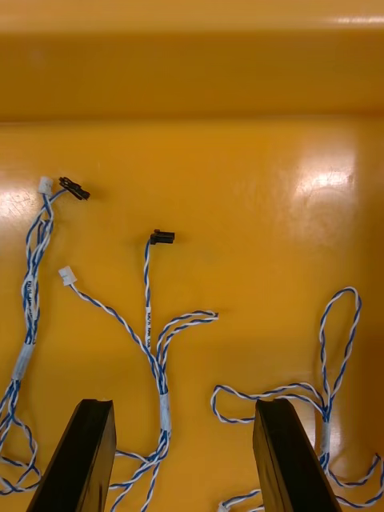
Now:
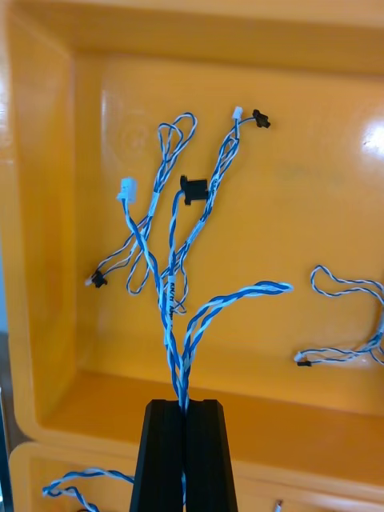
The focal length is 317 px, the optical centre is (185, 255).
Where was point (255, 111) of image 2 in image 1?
[63, 180]
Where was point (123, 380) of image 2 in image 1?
out of view
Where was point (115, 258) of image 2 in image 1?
out of view
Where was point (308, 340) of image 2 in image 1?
[228, 483]
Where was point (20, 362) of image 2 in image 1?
out of view
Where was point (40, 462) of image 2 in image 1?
out of view
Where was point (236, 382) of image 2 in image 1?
out of view
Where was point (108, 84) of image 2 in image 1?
out of view
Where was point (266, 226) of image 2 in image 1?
[125, 332]
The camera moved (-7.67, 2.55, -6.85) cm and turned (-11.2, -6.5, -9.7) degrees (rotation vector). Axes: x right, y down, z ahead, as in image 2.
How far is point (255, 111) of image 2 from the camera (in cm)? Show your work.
Match in image 1: (63, 180)
Lens distortion: small
With the camera's turn undone = (63, 180) rotated by (11.2, 6.5, 9.7) degrees = (115, 97)
Parallax in x = 115 - 255 = -140 px
Pixels from centre = 115 - 185 = -70 px
Depth = (focal length · move right - pixels from centre · move ahead) / parallax = (317 · (-7.67) - (-70) · (-6.85)) / (-140) = (-2431.39 - 479.5) / (-140) = -2910.89 / (-140) = 20.8 cm
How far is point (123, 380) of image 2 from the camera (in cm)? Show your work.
Match in image 1: out of view, so can't triangulate
Depth by eye ≈ 29.6 cm
